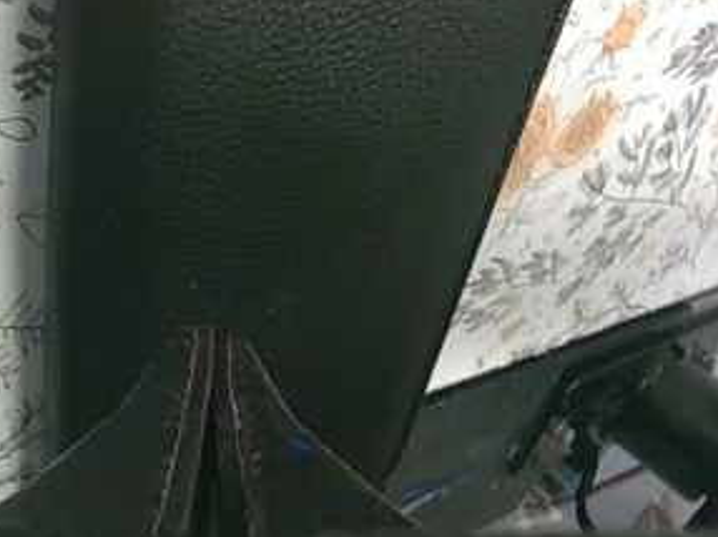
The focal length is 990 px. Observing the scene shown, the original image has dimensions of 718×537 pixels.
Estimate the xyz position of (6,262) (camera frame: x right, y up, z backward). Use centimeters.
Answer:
(-7.2, 0.1, -19.4)

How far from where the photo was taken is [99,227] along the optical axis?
17.5 centimetres

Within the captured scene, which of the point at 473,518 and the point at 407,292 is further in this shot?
the point at 473,518

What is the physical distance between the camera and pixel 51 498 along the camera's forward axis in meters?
0.082

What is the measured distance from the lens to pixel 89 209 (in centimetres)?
17.3

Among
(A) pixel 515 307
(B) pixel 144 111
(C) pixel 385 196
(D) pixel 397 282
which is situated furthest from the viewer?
(A) pixel 515 307

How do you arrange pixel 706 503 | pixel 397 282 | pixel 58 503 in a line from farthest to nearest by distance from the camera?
pixel 706 503 → pixel 397 282 → pixel 58 503

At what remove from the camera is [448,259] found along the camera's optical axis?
0.769 feet

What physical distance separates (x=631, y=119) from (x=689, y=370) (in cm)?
22.8

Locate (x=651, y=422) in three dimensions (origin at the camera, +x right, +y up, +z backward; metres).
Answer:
(0.152, -0.081, -0.546)

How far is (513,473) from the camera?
533mm

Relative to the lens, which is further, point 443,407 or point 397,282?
point 443,407

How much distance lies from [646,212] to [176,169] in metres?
0.308

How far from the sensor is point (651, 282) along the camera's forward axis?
0.504m

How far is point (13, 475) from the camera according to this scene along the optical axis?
0.239 meters

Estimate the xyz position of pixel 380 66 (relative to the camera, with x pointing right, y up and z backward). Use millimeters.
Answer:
(4, 37, -181)

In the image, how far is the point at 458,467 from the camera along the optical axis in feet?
1.538

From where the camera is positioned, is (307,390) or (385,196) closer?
(385,196)

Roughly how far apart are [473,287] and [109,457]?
0.276m

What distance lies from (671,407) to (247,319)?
1.273 feet

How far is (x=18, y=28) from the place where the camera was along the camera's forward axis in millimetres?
164

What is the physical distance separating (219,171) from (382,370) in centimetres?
9.1

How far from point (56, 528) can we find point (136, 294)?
11.6cm
